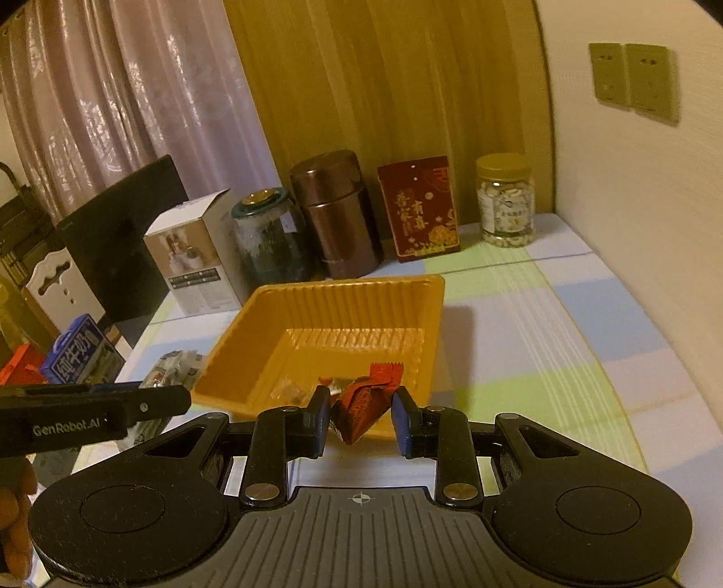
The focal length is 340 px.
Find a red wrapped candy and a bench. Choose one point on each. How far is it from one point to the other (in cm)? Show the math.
Red wrapped candy: pixel (364, 398), depth ≈ 13.5 cm
Bench: pixel (565, 344), depth ≈ 35.0 cm
Offset across the image ≈ 24.1 cm
Depth offset = 35.0 - 13.5 = 21.5 cm
Total distance = sqrt(offset across the image^2 + depth offset^2) = sqrt(24.1^2 + 21.5^2) = 32.3 cm
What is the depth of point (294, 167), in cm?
50.3
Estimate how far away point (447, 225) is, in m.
0.516
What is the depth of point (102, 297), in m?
0.815
